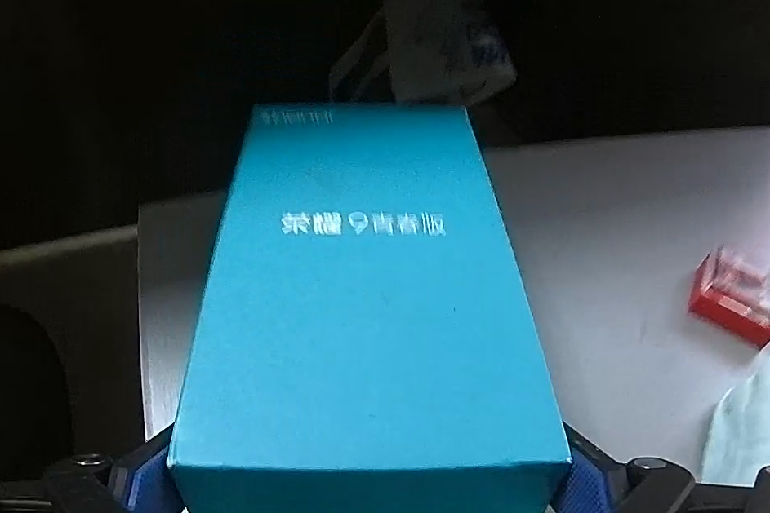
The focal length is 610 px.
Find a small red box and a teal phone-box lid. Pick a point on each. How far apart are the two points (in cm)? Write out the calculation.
Small red box: pixel (739, 298), depth ~ 23.2 cm
Teal phone-box lid: pixel (372, 326), depth ~ 13.1 cm
Difference across the image ~ 16.0 cm
Depth difference = 23.2 - 13.1 = 10.1 cm
Total distance = sqrt(difference across the image**2 + depth difference**2) = sqrt(16.0**2 + 10.1**2) = 18.9 cm
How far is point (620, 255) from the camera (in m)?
0.27
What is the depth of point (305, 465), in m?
0.11
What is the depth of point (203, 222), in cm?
27.3
